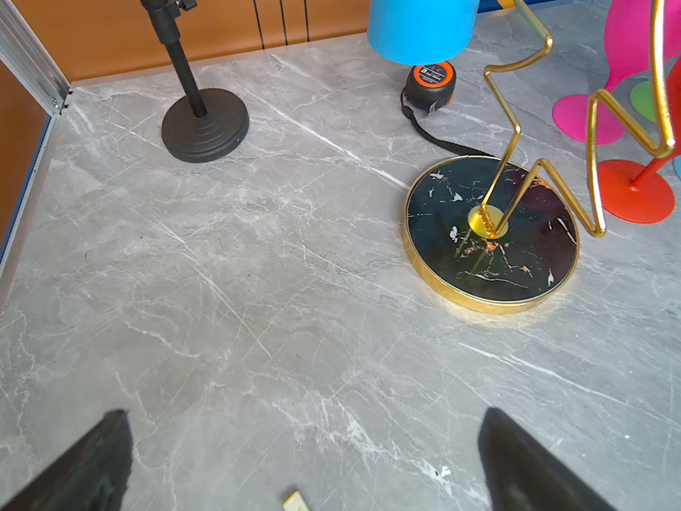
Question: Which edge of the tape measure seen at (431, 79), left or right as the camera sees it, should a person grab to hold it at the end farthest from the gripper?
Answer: right

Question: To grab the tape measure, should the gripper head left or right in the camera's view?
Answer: right

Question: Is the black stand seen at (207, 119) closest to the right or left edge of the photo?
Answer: left

